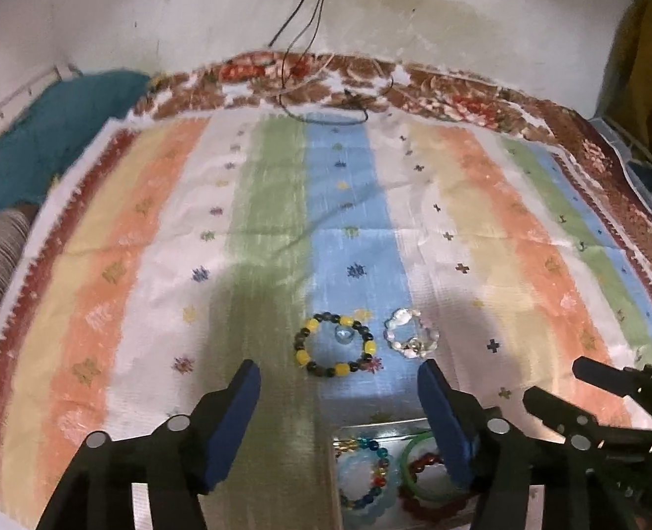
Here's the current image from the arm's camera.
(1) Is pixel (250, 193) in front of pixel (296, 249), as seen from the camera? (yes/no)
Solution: no
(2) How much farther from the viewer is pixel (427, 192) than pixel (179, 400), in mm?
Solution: 227 millimetres
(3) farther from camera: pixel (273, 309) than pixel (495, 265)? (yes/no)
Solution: no
